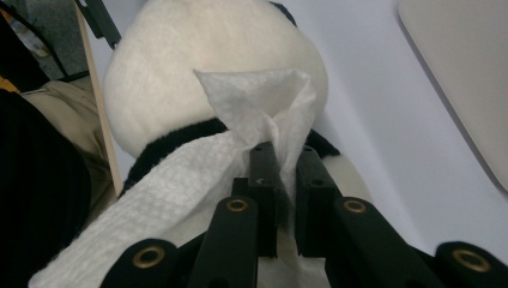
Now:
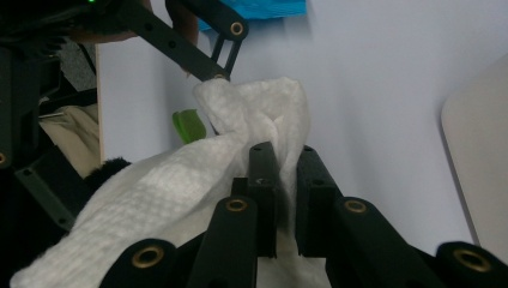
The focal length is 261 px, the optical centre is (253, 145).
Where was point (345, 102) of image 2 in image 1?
[316, 15]
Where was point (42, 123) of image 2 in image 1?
[26, 95]
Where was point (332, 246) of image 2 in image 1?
on the gripper
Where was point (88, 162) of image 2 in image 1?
[78, 125]
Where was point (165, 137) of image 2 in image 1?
hidden
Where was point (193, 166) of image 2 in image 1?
moved
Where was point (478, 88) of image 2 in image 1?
out of view
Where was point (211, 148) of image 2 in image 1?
moved
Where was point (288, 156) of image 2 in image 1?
moved
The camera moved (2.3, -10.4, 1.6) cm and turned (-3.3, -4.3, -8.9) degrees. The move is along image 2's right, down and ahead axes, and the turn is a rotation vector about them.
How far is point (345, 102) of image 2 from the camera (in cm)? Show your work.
Match in image 1: (316, 15)
Lens distortion: small
Corrected for the turn = (316, 15) rotated by (3.3, 4.3, 8.9) degrees = (361, 6)
Parallax in y = 6 - 102 = -96 px
Pixels from centre = 6 - 145 = -139 px
Depth = (focal length * move down - pixels from centre * move ahead) / parallax = (261 * (-10.4) - (-139) * 1.6) / (-96) = (-2714.4 - (-222.4)) / (-96) = -2492 / (-96) = 26.0 cm
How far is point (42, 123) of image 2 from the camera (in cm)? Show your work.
Match in image 1: (26, 95)
Lens distortion: small
Corrected for the turn = (26, 95) rotated by (3.3, 4.3, 8.9) degrees = (66, 51)
Parallax in y = 51 - 123 = -72 px
Pixels from centre = 51 - 145 = -94 px
Depth = (focal length * move down - pixels from centre * move ahead) / parallax = (261 * (-10.4) - (-94) * 1.6) / (-72) = (-2714.4 - (-150.4)) / (-72) = -2564 / (-72) = 35.6 cm
